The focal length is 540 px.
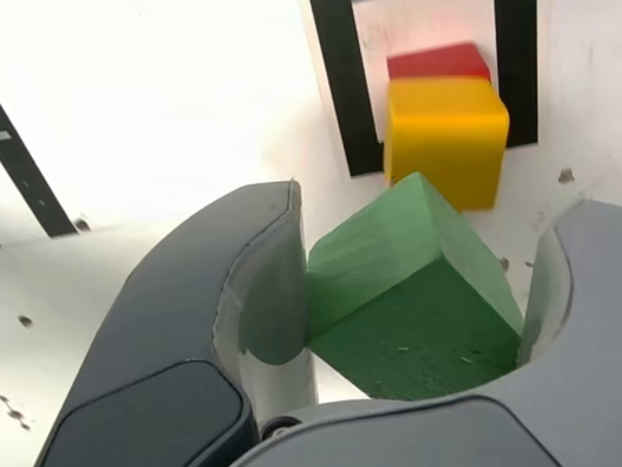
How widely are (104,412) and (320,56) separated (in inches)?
8.61

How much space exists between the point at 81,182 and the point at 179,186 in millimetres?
57

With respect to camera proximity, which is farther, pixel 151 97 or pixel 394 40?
pixel 151 97

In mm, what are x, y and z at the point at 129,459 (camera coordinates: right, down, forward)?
(-22, 27, 63)

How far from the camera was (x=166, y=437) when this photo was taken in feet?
0.21

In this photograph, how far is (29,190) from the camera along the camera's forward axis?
30.9cm

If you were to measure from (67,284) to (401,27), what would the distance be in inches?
10.22

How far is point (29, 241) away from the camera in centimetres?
33.1

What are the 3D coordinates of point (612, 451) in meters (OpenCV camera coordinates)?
(0.031, 0.022, 0.055)

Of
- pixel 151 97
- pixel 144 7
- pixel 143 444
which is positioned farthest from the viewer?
pixel 151 97

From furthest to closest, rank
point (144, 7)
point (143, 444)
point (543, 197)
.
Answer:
point (543, 197) > point (144, 7) > point (143, 444)

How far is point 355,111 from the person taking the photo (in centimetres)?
27.2

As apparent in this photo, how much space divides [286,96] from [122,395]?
21.8cm

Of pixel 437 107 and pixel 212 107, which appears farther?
pixel 212 107

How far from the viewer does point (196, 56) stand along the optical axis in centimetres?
26.0

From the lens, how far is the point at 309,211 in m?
0.31

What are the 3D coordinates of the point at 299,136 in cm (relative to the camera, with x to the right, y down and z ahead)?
(-0.6, -5.0, 28.2)

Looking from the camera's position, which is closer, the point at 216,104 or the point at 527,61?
the point at 527,61

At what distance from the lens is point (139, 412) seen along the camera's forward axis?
0.07 metres

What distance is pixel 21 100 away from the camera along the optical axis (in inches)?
10.94

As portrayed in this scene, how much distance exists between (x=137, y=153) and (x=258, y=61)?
0.09m

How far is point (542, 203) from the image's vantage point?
0.30m

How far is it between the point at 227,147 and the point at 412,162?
0.397ft
